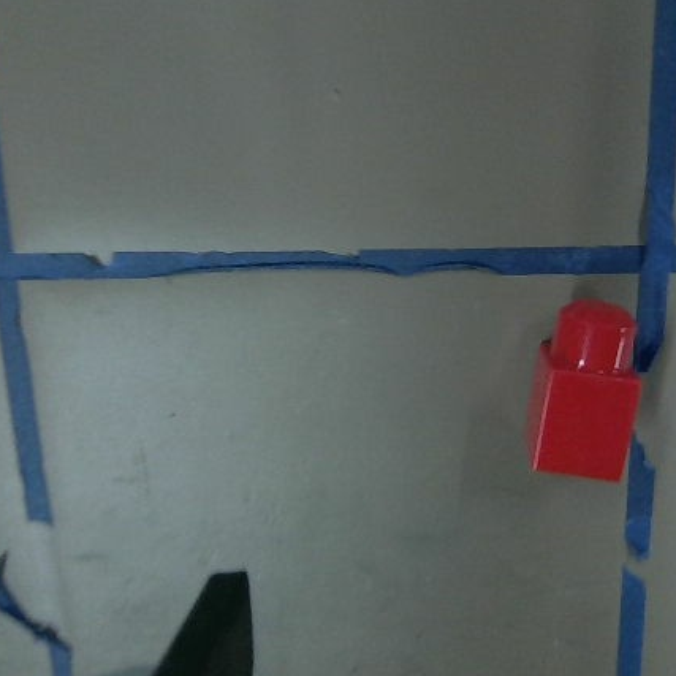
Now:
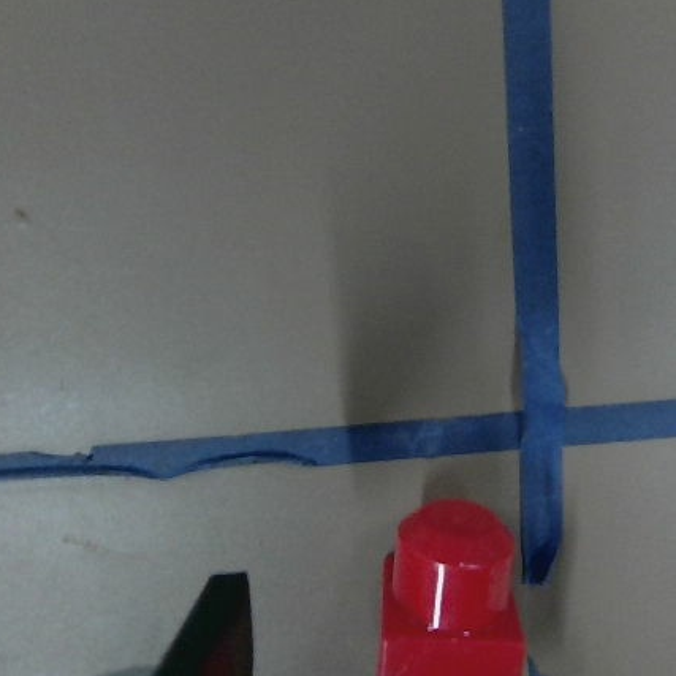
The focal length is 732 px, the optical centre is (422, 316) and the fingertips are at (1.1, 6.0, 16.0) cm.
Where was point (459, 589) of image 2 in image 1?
[599, 344]
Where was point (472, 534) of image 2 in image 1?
[609, 315]
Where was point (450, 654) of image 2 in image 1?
[591, 384]
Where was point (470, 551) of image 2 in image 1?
[610, 319]
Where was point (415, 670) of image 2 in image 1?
[569, 392]
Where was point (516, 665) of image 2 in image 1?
[633, 400]
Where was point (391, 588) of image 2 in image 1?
[550, 351]
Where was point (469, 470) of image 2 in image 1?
[603, 286]
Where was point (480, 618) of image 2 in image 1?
[611, 365]
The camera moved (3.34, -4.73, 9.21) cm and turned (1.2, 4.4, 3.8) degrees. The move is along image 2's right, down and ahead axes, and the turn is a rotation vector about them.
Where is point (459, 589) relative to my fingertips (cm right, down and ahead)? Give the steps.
Match in image 1: (599, 344)
Lens distortion: small
Corrected for the turn = (599, 344) rotated by (-1.2, -4.4, -3.8) degrees = (543, 349)
Parallax in y = 349 - 589 = -240 px
Pixels from centre = 349 - 316 = 33 px
Depth = (focal length × move down - pixels from centre × move ahead) / parallax = (732 × (-4.73) - 33 × 9.21) / (-240) = (-3462.36 - 303.93) / (-240) = -3766.29 / (-240) = 15.7 cm
Right of the camera = (x - centre x) × depth / focal length = (459 - 422) × 15.7 / 732 = 0.8 cm
Down from the camera = (y - centre y) × depth / focal length = (589 - 316) × 15.7 / 732 = 5.9 cm
Offset = (right, down, depth) - fingertips = (0.8, 5.9, 15.7) - (1.1, 6.0, 16.0) = (-0.3, -0.1, -0.3) cm
If I closed now, would that point be between the fingertips? yes
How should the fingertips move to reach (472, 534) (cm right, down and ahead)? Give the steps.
Match in image 1: (609, 315)
Lens distortion: small
Corrected for the turn = (609, 315) rotated by (-1.2, -4.4, -3.8) degrees = (550, 320)
Parallax in y = 320 - 534 = -214 px
Pixels from centre = 320 - 316 = 4 px
Depth = (focal length × move down - pixels from centre × move ahead) / parallax = (732 × (-4.73) - 4 × 9.21) / (-214) = (-3462.36 - 36.84) / (-214) = -3499.2 / (-214) = 16.4 cm
Right of the camera = (x - centre x) × depth / focal length = (472 - 422) × 16.4 / 732 = 1.1 cm
Down from the camera = (y - centre y) × depth / focal length = (534 - 316) × 16.4 / 732 = 4.9 cm
Offset = (right, down, depth) - fingertips = (1.1, 4.9, 16.4) - (1.1, 6.0, 16.0) = (0.0, -1.1, 0.4) cm
If I closed now, would that point be between the fingertips? maybe
